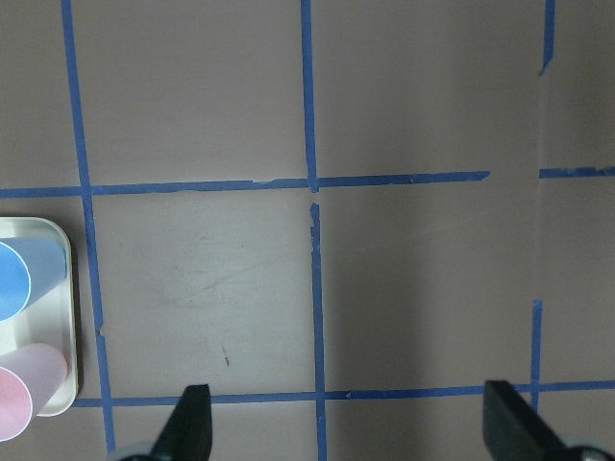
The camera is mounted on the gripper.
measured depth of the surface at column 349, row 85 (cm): 45.0
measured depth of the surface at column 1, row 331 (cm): 48.5
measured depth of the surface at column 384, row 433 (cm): 50.3
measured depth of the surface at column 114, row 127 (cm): 45.6
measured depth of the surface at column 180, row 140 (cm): 45.8
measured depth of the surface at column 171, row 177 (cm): 46.3
